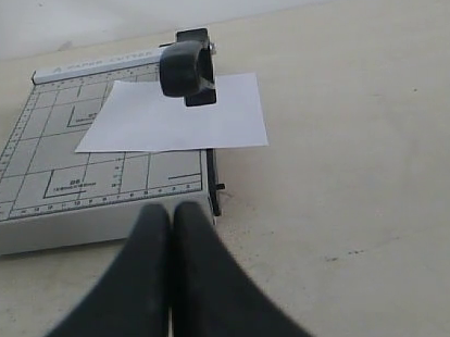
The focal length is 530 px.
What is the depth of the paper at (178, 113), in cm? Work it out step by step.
Actual span ≈ 14.5 cm
Edges: (95, 119), (261, 109)
Apparent span = sqrt((261 - 95)^2 + (119 - 109)^2) = 166 px
Distance = focal length * actual span / apparent span = 530 * 14.5 / 166 = 46.3 cm
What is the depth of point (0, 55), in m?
0.73
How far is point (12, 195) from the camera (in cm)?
40.7
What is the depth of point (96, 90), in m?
0.52
